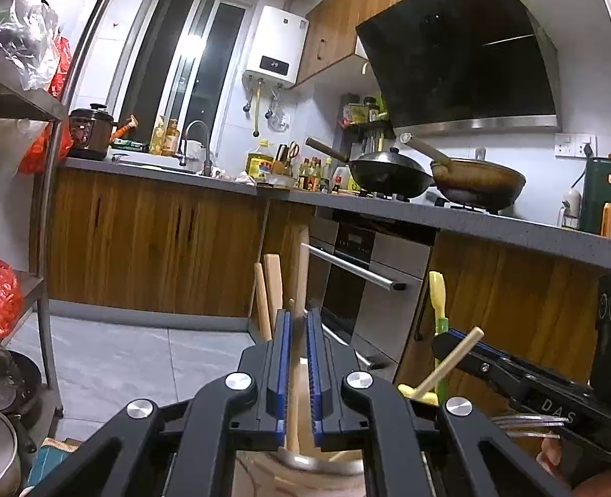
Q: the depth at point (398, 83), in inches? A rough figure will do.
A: 51 in
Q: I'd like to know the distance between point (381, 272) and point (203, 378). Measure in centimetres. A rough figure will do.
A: 85 cm
